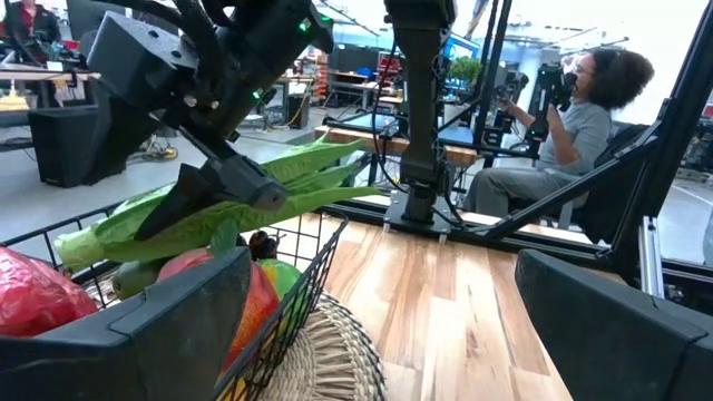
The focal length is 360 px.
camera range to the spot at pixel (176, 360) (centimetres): 7
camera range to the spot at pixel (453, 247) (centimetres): 67
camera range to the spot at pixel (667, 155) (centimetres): 57
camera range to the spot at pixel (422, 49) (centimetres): 48
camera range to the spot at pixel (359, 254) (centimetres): 60
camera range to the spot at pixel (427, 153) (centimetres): 63
